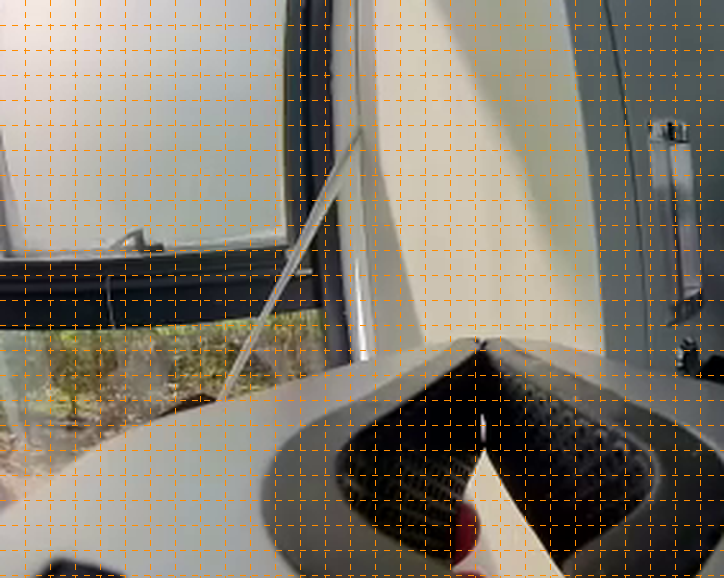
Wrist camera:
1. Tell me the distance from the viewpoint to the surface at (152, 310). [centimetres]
77 centimetres, roughly.
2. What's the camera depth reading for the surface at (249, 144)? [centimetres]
It's roughly 84 centimetres from the lens.
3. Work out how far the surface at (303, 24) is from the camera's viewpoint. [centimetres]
About 73 centimetres.
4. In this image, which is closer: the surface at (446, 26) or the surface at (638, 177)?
The surface at (638, 177), by the look of it.
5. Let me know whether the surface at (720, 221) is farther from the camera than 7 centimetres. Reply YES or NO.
YES
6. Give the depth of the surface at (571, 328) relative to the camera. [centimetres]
Roughly 17 centimetres from the viewpoint.
